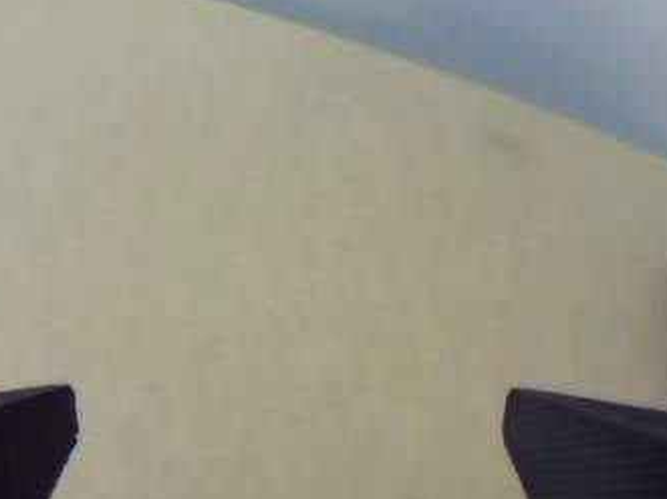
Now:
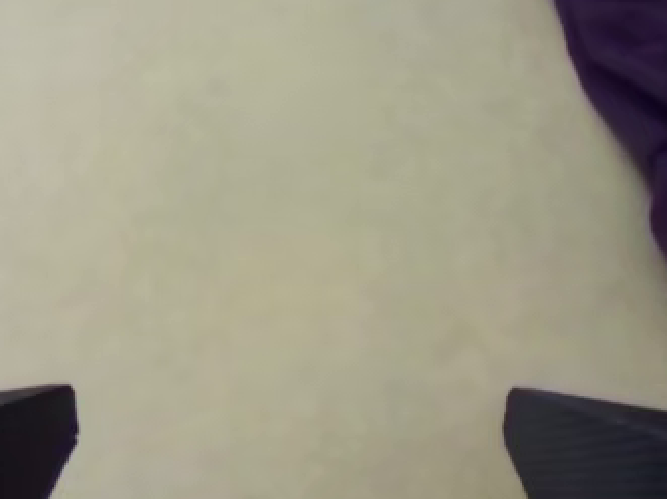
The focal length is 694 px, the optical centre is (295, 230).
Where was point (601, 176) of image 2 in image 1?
out of view
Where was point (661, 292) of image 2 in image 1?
out of view
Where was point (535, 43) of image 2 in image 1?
[654, 383]
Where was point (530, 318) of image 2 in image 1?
out of view
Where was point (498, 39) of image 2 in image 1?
[625, 373]
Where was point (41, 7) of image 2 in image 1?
[194, 200]
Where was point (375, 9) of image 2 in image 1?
[527, 310]
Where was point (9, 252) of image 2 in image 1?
out of view
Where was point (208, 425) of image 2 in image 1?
out of view
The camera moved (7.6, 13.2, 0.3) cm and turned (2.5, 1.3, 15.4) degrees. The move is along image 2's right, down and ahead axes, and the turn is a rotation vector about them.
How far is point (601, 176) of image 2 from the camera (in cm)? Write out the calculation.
Match in image 1: out of view, so can't triangulate
Depth ≈ 26.2 cm
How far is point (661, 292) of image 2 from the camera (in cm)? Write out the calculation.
Match in image 1: out of view, so can't triangulate
Depth ≈ 22.9 cm
